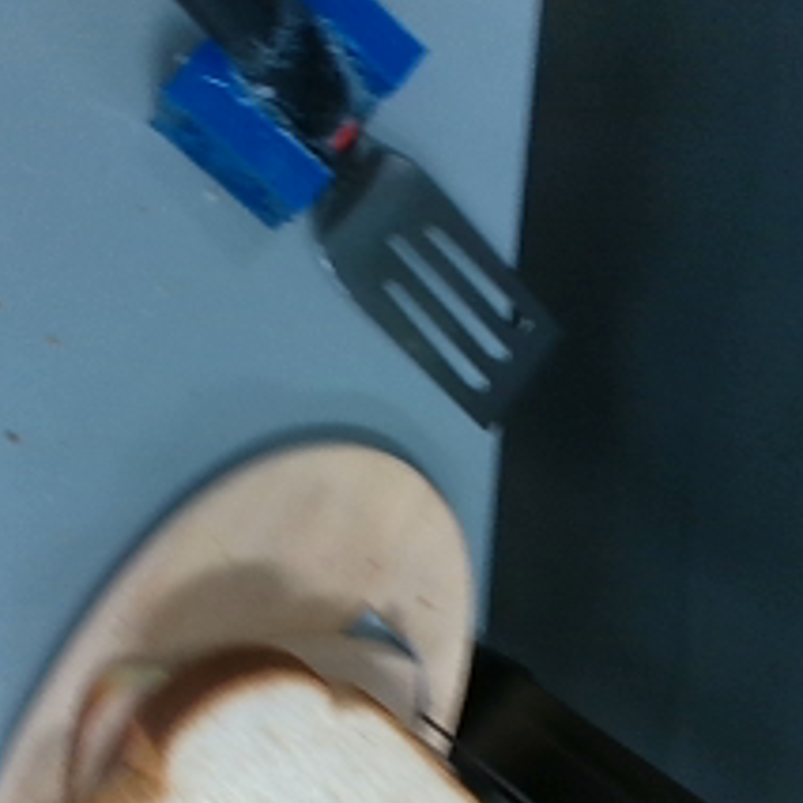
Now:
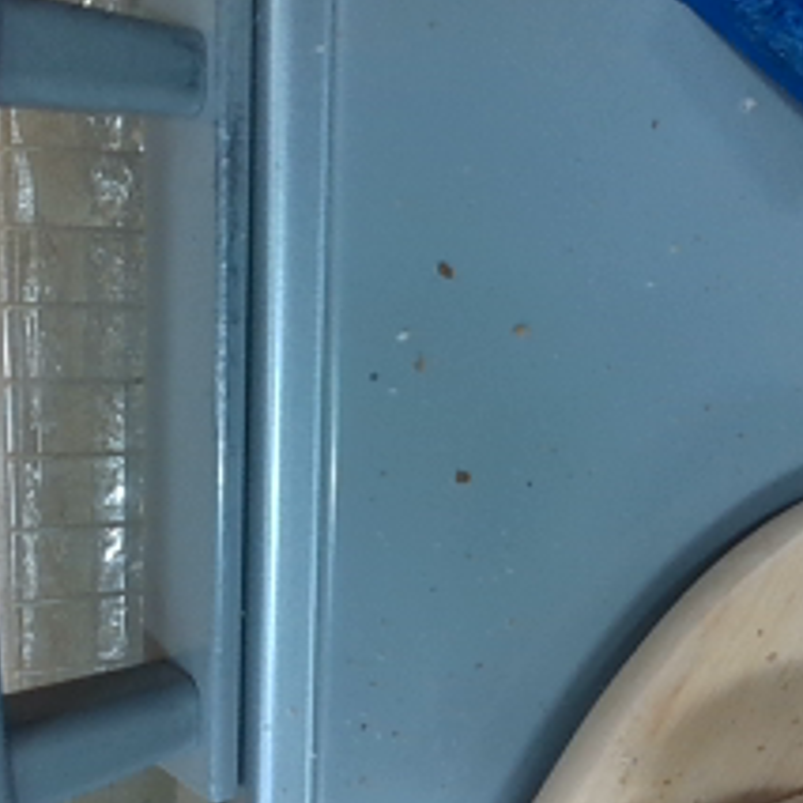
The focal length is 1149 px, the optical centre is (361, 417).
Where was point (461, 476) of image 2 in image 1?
[12, 437]
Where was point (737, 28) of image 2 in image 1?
[191, 152]
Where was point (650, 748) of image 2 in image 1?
[137, 613]
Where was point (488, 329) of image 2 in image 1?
[26, 340]
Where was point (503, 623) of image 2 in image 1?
[46, 535]
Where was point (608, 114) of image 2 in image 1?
[108, 203]
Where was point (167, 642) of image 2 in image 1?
out of view
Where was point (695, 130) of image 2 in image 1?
[174, 213]
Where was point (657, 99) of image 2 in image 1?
[144, 194]
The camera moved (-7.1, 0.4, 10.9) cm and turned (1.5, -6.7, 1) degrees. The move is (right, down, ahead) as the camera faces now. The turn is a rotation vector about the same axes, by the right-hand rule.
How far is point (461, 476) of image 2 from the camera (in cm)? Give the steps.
Same point in image 1: (12, 437)
Lens distortion: small
Without the rotation = (12, 437) rotated by (-1.5, 6.7, -1) degrees = (155, 471)
Parallax in x = 155 - 461 = -306 px
Pixels from centre = 155 - 361 = -206 px
Depth = (focal length * move right - pixels from centre * move ahead) / parallax = (1149 * (-7.1) - (-206) * 10.9) / (-306) = (-8157.9 - (-2245.4)) / (-306) = -5912.5 / (-306) = 19.3 cm
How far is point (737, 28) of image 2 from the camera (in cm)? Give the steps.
Same point in image 1: (191, 152)
Lens distortion: small
Without the rotation = (191, 152) rotated by (-1.5, 6.7, -1) degrees = (323, 188)
Parallax in x = 323 - 737 = -414 px
Pixels from centre = 323 - 361 = -38 px
Depth = (focal length * move right - pixels from centre * move ahead) / parallax = (1149 * (-7.1) - (-38) * 10.9) / (-414) = (-8157.9 - (-414.2)) / (-414) = -7743.7 / (-414) = 18.7 cm
